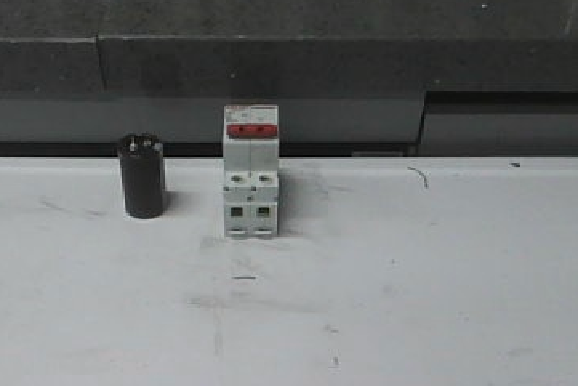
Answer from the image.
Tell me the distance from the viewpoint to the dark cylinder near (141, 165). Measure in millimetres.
508 millimetres
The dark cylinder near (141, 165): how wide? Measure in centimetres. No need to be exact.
3 centimetres
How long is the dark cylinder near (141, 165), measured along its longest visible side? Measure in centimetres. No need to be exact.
6 centimetres
